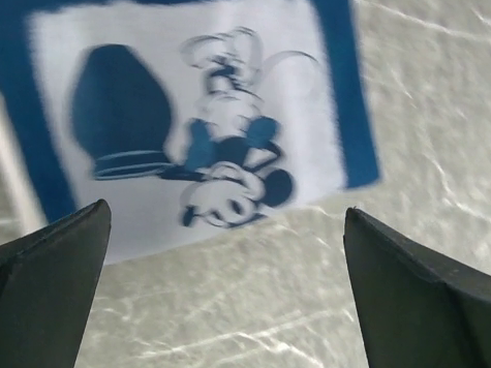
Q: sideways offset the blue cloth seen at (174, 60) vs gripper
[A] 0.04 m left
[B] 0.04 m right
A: A
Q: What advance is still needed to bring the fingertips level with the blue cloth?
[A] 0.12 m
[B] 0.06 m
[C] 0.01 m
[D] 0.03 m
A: A
